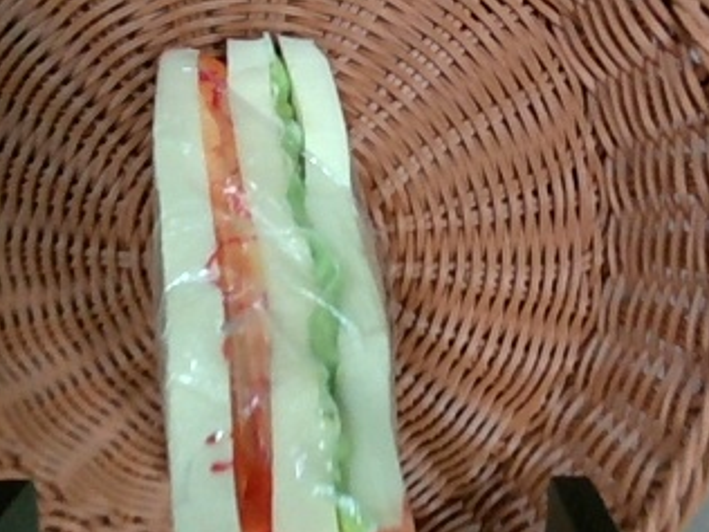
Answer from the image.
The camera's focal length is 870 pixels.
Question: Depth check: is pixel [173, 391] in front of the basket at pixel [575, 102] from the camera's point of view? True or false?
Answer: True.

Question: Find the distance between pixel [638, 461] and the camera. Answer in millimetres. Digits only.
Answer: 257

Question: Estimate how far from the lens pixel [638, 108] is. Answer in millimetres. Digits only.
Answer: 246

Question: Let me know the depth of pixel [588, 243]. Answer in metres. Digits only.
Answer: 0.273

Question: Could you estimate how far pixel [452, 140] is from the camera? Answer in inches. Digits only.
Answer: 10.4

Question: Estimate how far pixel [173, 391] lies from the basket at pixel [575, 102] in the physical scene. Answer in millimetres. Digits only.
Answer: 152

